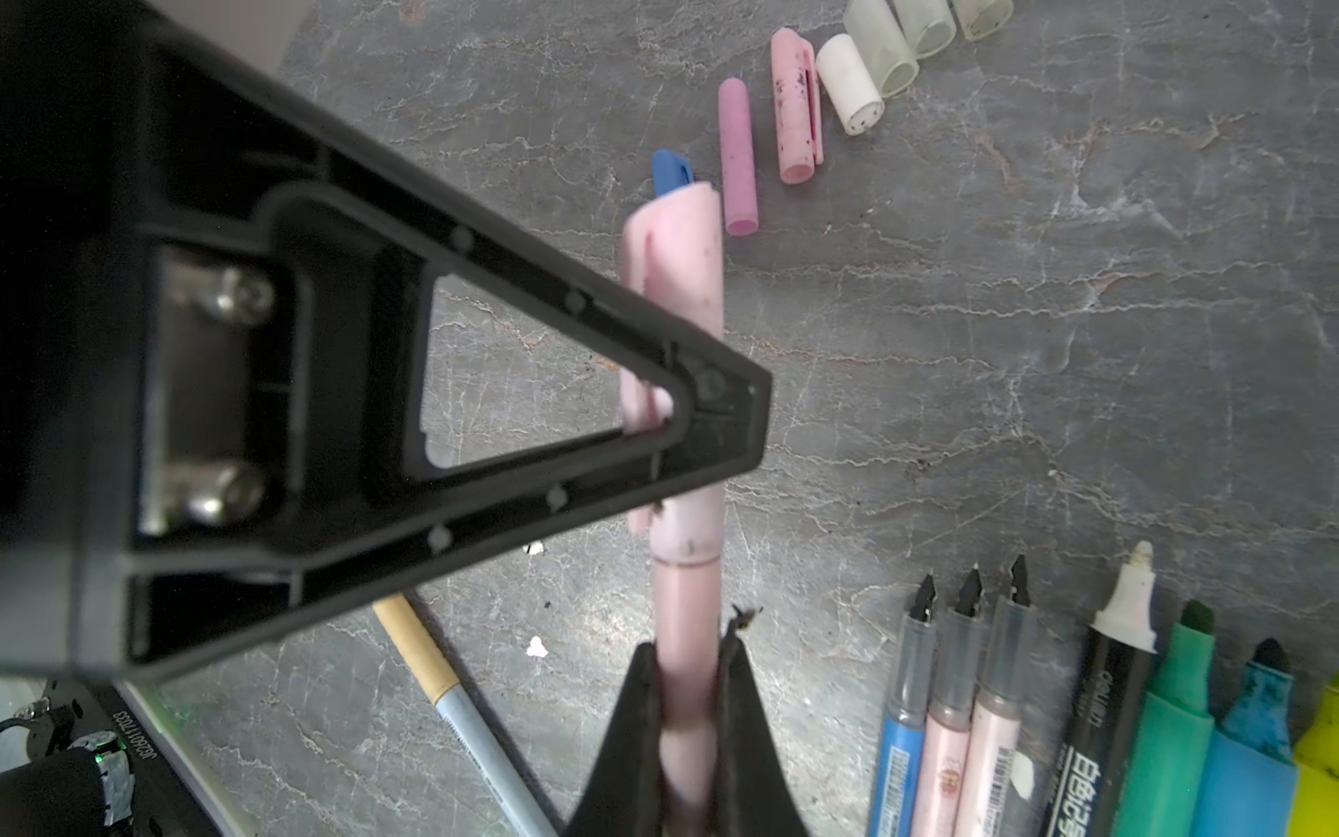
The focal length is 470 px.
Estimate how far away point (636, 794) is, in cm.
6.0
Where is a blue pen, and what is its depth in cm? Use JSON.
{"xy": [909, 690], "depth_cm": 15.3}
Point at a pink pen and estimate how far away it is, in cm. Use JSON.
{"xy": [671, 266], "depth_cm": 8.0}
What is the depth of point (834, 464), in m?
0.175
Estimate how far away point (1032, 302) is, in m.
0.159
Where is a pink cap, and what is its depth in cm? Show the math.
Pixel: (732, 100)
Endpoints: (732, 78), (742, 235)
Span in the image = √((742 - 732)² + (235 - 78)²) = 157 px
True span ≈ 6.1 cm
Depth = focal length × true span / span in the image = 470 × 6.1 / 157 = 18.3 cm
